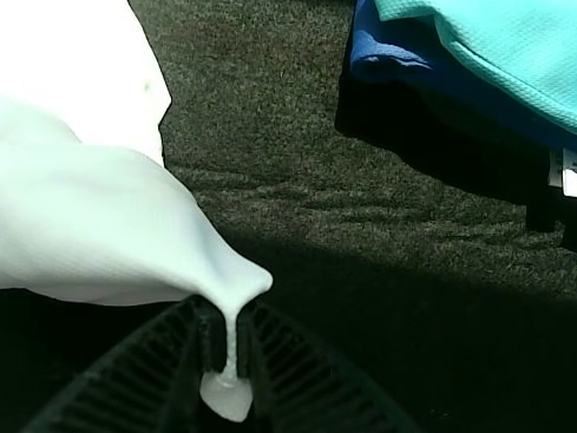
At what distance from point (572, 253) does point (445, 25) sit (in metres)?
0.13

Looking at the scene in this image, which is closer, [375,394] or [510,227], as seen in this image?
[375,394]

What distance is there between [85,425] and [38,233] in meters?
0.07

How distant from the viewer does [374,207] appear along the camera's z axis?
0.751 feet

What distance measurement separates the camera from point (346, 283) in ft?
0.74

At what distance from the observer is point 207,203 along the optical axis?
0.730 feet

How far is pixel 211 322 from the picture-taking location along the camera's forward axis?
120mm

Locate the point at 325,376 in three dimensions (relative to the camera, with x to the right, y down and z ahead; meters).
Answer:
(0.007, 0.030, 0.099)

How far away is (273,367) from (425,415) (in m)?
0.15

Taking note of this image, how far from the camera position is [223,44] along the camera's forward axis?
8.86 inches

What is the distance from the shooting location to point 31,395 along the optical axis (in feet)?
0.69

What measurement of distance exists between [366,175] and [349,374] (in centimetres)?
14.0

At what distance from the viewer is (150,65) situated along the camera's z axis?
0.22 meters

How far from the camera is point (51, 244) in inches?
5.50

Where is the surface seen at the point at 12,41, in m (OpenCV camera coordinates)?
(-0.105, -0.066, 0.199)

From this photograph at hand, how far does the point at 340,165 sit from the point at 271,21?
6.8 cm

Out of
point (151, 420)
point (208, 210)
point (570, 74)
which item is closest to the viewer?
point (151, 420)

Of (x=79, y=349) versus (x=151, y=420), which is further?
(x=79, y=349)

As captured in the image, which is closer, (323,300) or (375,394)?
(375,394)

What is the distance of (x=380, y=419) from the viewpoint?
0.09m

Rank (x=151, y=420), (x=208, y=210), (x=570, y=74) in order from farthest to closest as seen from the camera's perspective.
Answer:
(x=208, y=210)
(x=570, y=74)
(x=151, y=420)

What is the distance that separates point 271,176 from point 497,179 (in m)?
0.10

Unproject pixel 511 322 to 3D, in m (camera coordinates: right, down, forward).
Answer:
(0.095, 0.046, 0.232)
